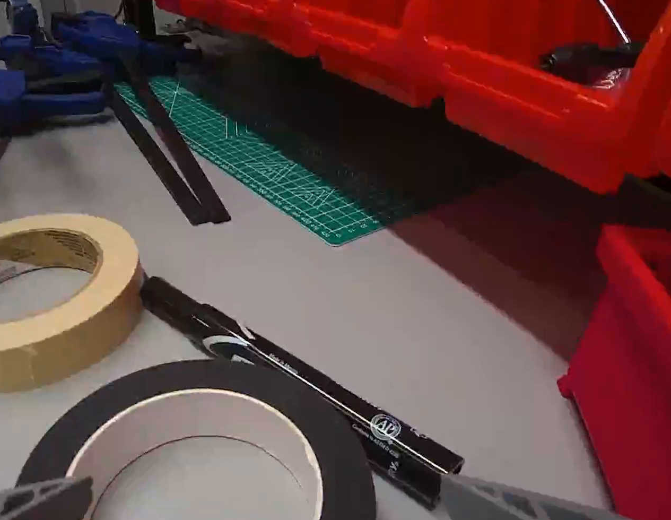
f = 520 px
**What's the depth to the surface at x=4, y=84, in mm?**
Approximately 442mm

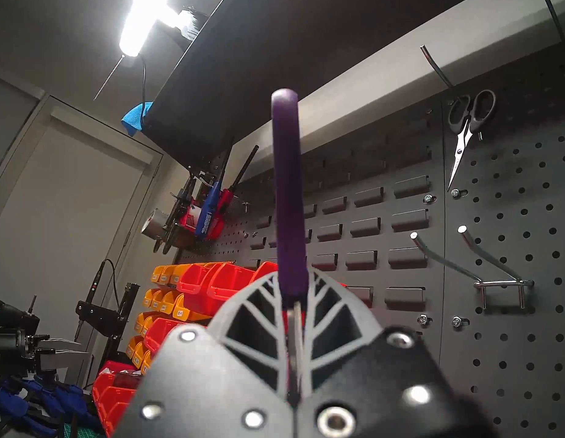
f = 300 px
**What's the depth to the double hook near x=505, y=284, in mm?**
Approximately 252mm

